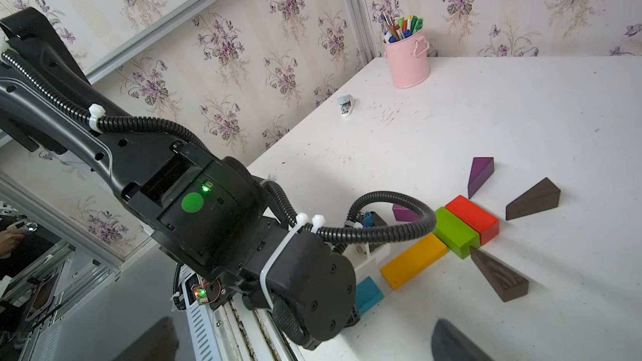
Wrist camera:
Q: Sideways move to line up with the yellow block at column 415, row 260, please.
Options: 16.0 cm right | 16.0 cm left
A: 16.0 cm right
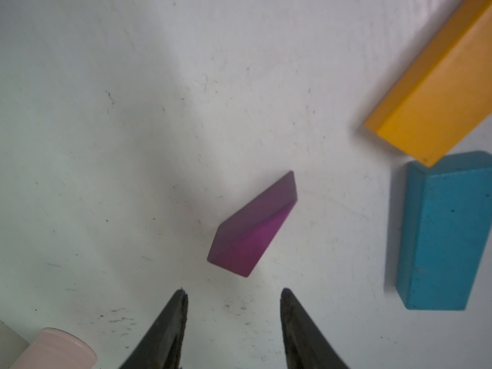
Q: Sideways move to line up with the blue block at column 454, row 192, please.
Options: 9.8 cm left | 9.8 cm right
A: 9.8 cm right
